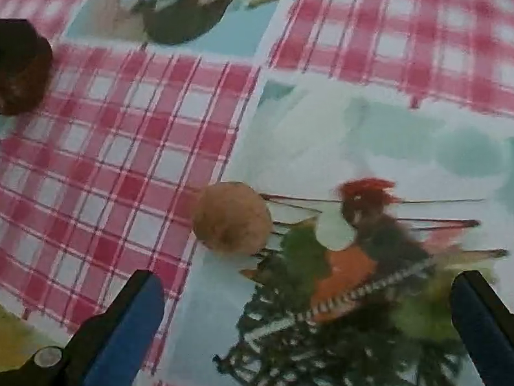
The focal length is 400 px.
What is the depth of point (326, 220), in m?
0.13
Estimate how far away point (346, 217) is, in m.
0.13
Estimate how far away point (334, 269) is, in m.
0.13
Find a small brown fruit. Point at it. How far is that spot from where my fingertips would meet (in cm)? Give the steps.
Where the fingertips would meet: at (307, 276), depth: about 12.9 cm
Small brown fruit: at (232, 220), depth: about 11.7 cm
Forward = object depth - fingertip depth = 11.7 - 12.9 = -1.2 cm
Right of the fingertips: about -2.3 cm
Down from the fingertips: about -2.1 cm
Straight-line distance = sqrt(forward^2 + right^2 + down^2) = sqrt((-1.2)^2 + (-2.3)^2 + (-2.1)^2) = 3.3 cm
